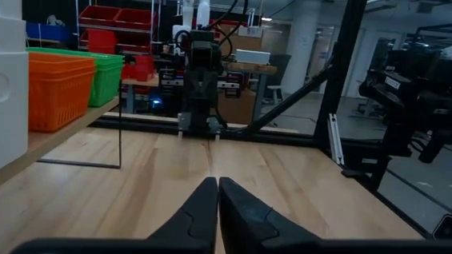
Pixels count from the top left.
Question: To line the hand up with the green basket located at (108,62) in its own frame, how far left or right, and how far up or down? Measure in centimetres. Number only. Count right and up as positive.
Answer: [-14.0, 4.2]

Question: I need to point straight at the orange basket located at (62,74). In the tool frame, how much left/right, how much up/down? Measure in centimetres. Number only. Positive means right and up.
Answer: [-14.6, 3.5]

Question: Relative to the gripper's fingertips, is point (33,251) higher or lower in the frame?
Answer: lower

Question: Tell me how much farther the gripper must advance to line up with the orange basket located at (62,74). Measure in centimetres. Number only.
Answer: 16.8

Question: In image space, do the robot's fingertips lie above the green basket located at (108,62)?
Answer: no

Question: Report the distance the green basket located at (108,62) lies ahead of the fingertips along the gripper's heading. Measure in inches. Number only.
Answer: 11.6

